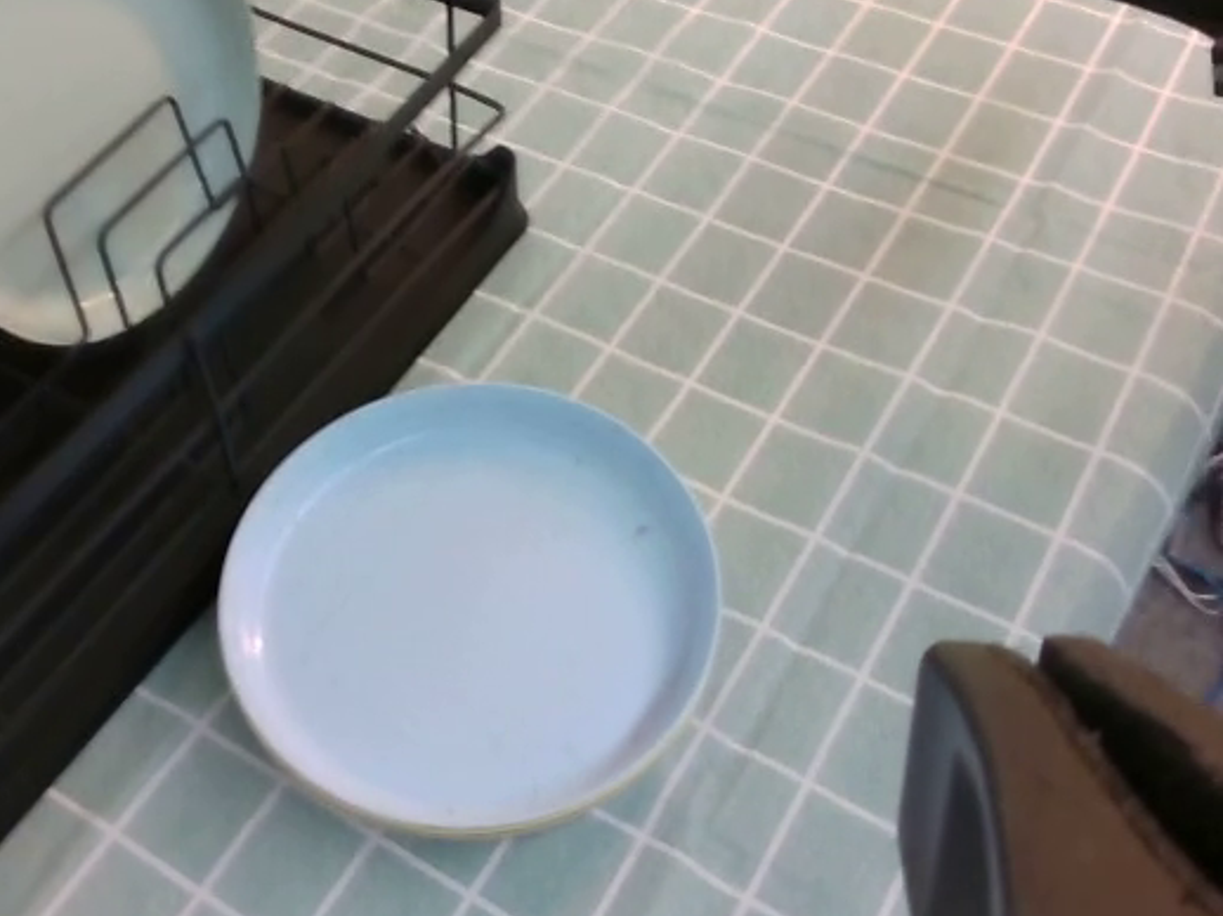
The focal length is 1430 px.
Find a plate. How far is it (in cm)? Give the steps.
Location: (471, 603)
Edge pixels: (218, 610), (718, 610)
Apparent size = 718 - 218 = 500 px
True size ≈ 18.7 cm
Distance = focal length × true size / apparent size = 1430 × 18.7 / 500 = 53.5 cm
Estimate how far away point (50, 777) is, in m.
0.534
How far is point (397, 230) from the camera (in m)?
0.684
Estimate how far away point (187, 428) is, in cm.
61.5
